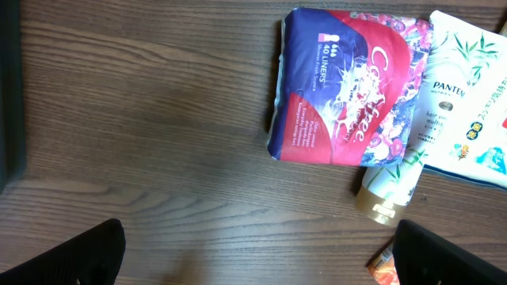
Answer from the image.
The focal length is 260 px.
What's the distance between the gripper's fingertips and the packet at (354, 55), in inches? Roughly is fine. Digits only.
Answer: 7
